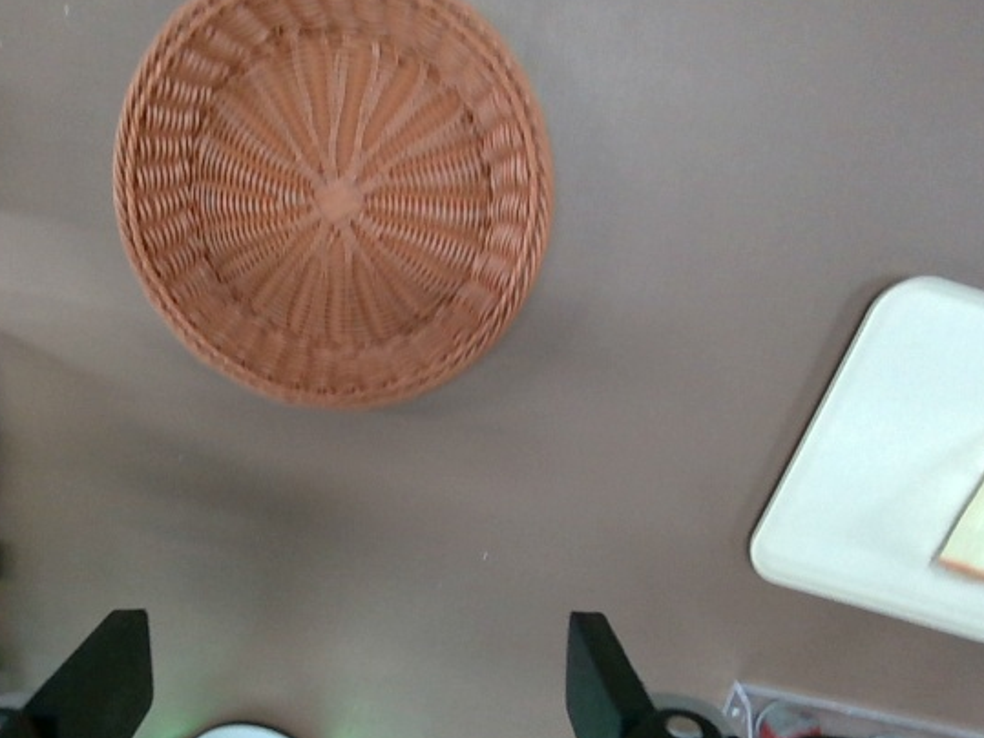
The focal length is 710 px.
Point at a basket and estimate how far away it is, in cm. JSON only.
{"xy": [334, 176], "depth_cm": 50.7}
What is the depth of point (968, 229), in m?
0.501
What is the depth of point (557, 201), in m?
0.514
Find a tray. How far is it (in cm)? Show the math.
Location: (889, 477)
Opposite edges: (868, 609), (960, 286)
Size in pixels = sqrt((960 - 868)^2 + (609 - 286)^2) = 336 px
Physical size: about 27.7 cm
Depth = focal length * physical size / size in pixels = 710 * 27.7 / 336 = 58.5 cm
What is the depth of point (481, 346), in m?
0.499
